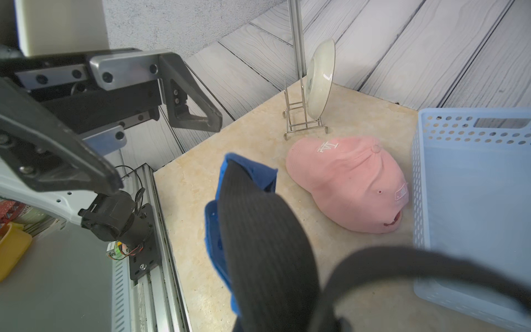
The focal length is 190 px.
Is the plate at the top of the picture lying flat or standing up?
The plate is standing up on its edge in a wire stand.

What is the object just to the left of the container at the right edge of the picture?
A pink cap

I'm about to grab the pink cap at pixel (354, 178). How wide is it? [cm]
19.1 cm wide.

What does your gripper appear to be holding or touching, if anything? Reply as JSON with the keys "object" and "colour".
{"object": "partly hidden item behind the dark gripper finger", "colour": "blue"}

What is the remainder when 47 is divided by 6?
5

